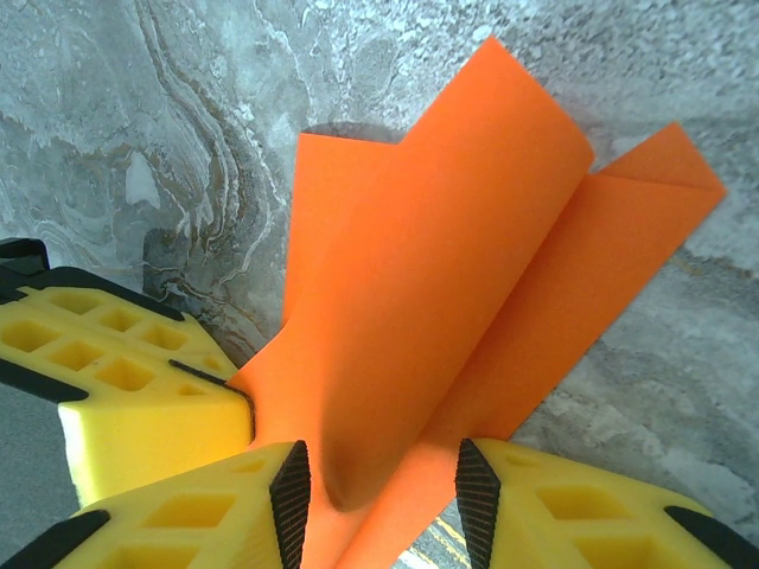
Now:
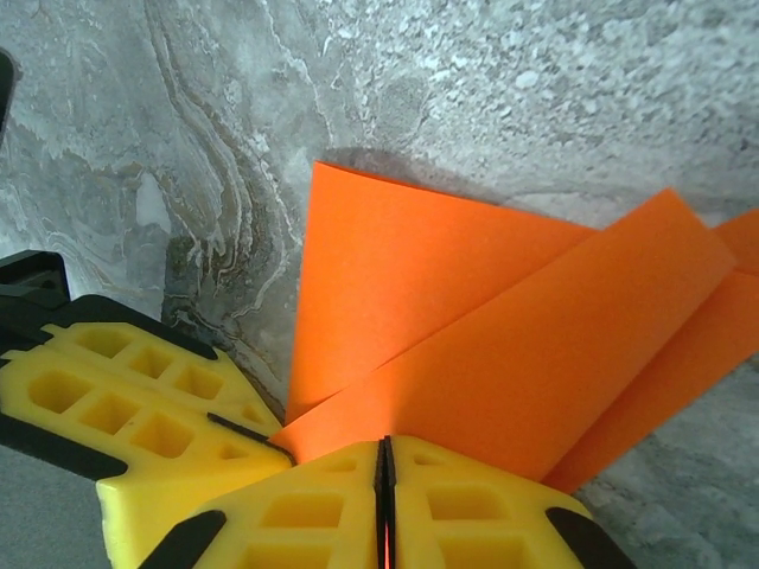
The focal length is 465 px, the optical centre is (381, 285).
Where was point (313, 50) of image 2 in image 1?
[293, 22]
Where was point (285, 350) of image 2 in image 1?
[271, 308]
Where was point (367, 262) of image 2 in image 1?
[345, 211]
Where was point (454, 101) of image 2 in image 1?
[420, 58]
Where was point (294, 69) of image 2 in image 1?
[276, 40]
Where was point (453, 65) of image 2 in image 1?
[418, 26]
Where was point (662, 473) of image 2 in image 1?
[611, 375]
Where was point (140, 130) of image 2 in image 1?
[129, 112]
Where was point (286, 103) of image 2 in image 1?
[269, 73]
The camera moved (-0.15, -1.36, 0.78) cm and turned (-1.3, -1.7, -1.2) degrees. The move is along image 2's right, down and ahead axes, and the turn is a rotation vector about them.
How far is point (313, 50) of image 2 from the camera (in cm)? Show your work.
Same point in image 1: (293, 22)
Lens distortion: small
With the camera's turn undone = (293, 22) rotated by (1.3, 1.7, 1.2) degrees = (312, 8)
Parallax in y = 8 − 50 = -42 px
Pixels from centre = 8 − 285 = -277 px
Depth = (focal length × move down − pixels from centre × move ahead) ÷ parallax = (465 × (-1.36) − (-277) × 0.78) ÷ (-42) = (-632.4 − (-216.06)) ÷ (-42) = -416.34 ÷ (-42) = 9.9 cm
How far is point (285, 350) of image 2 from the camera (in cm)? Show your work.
Same point in image 1: (271, 308)
Lens distortion: small
With the camera's turn undone = (271, 308) rotated by (1.3, 1.7, 1.2) degrees = (285, 295)
Parallax in y = 295 − 350 = -55 px
Pixels from centre = 295 − 285 = 10 px
Depth = (focal length × move down − pixels from centre × move ahead) ÷ parallax = (465 × (-1.36) − 10 × 0.78) ÷ (-55) = (-632.4 − 7.8) ÷ (-55) = -640.2 ÷ (-55) = 11.6 cm
